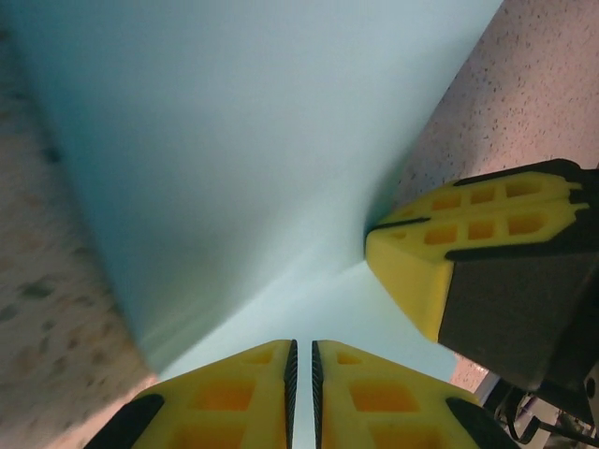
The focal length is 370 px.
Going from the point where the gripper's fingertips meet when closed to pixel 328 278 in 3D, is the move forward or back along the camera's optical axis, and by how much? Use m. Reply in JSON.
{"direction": "forward", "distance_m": 0.036}

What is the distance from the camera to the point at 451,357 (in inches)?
9.44

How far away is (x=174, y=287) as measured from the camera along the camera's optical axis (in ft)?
0.292

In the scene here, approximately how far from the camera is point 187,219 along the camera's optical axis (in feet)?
0.283

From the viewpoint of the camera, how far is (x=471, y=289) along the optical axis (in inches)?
4.07

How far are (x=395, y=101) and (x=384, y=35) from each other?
0.073 feet

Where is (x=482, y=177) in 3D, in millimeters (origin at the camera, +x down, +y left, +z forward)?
(-17, -67, 134)

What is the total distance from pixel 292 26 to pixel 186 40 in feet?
0.095

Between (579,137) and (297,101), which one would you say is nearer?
(297,101)

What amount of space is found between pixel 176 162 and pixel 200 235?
0.019 m

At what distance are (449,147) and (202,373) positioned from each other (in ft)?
0.459

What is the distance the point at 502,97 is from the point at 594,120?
0.217 metres

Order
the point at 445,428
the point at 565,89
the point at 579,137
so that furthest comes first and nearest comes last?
the point at 579,137, the point at 565,89, the point at 445,428

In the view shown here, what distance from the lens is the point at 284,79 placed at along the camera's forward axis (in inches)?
3.66

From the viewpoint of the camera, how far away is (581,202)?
10.1 centimetres

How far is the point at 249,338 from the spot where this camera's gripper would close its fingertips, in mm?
25

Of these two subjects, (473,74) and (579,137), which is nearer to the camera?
(473,74)

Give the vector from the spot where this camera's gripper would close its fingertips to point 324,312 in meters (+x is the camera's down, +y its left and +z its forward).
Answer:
(-0.002, -0.008, 0.040)

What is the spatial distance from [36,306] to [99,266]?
0.013 metres

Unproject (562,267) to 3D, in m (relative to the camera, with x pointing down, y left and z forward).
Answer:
(0.011, -0.065, 0.089)

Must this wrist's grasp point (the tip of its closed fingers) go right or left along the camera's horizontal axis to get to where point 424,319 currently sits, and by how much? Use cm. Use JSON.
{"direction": "right", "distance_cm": 3.9}

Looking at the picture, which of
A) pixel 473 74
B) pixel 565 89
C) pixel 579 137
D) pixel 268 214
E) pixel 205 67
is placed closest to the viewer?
pixel 205 67

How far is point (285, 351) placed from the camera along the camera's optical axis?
81 mm

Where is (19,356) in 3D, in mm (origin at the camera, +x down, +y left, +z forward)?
(26, 55, 71)

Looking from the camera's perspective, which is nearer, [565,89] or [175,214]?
[175,214]

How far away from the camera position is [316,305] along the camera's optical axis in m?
0.129

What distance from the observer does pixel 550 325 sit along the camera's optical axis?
3.90 inches
